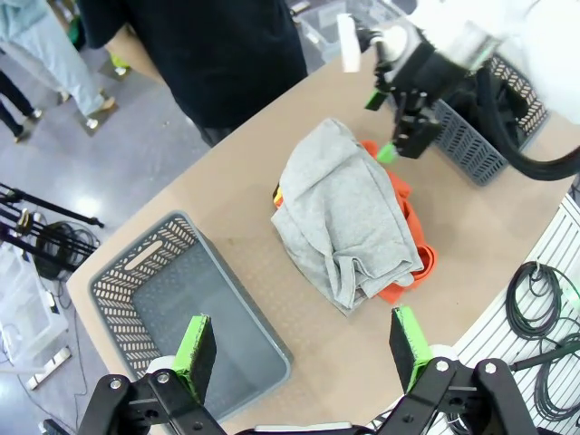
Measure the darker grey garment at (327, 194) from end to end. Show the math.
Physical size ≈ 26.2 cm
Edge pixels: (301, 141), (376, 292)
Size in the image = √((376 - 301)² + (292 - 141)²) = 169 px
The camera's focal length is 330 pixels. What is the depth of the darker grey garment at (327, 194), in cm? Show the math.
Distance = focal length × physical size / size in the image = 330 × 26.2 / 169 = 51.2 cm
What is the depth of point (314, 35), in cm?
171.5
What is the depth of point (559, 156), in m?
0.55
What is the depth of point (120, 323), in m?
0.49
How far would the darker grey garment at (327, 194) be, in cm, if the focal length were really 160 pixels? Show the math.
Distance = focal length × physical size / size in the image = 160 × 26.2 / 169 = 24.8 cm
